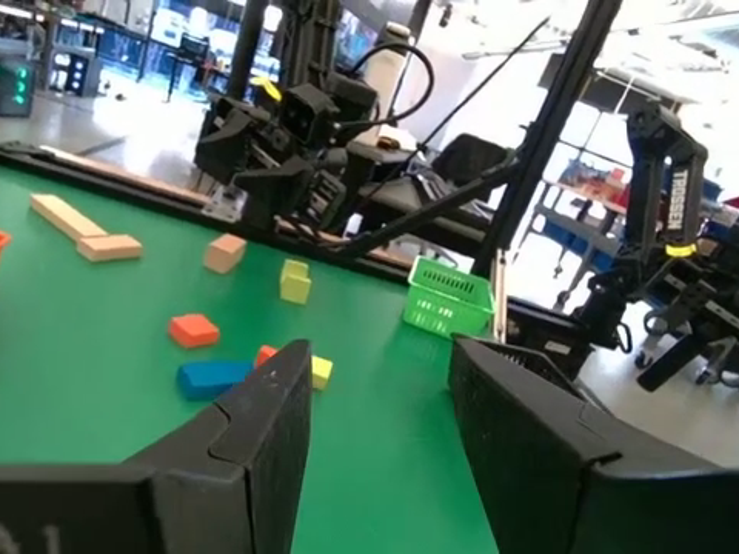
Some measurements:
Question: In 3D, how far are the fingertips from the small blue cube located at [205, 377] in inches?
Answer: Estimated at 11.4 inches.

